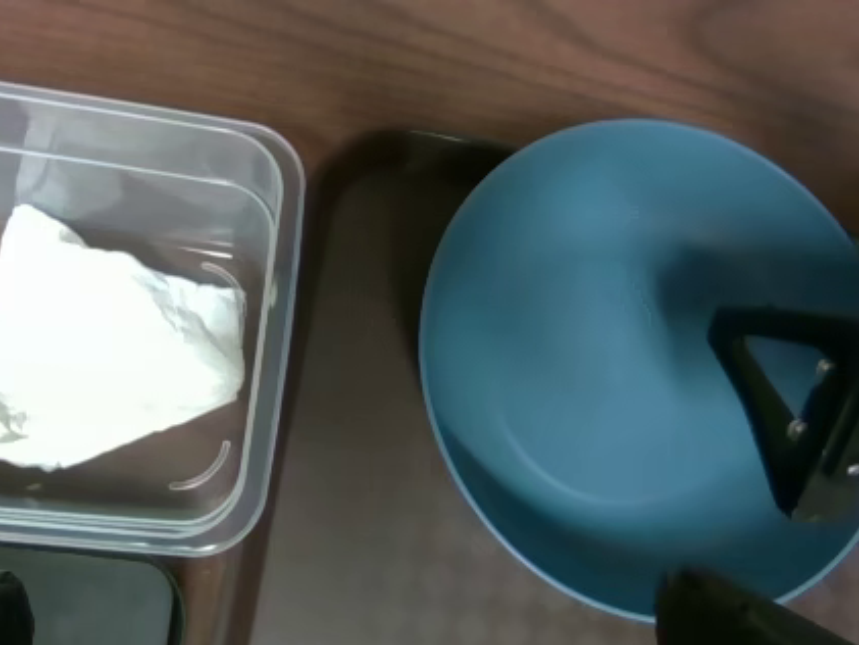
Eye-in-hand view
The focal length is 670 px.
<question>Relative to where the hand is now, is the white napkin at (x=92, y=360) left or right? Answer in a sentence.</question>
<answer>With respect to the fingers, the white napkin at (x=92, y=360) is located on the left.</answer>
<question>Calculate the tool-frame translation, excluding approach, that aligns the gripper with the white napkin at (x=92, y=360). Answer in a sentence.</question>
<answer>Aligning the claw with the white napkin at (x=92, y=360) in the gripper's frame takes 10.1 centimeters to the left and 4.1 centimeters down.</answer>
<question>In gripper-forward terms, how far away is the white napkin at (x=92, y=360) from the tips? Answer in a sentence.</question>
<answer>Ignoring sideways offset, the white napkin at (x=92, y=360) is ahead of the fingertips along the gripper's axis by 16.8 centimeters.</answer>
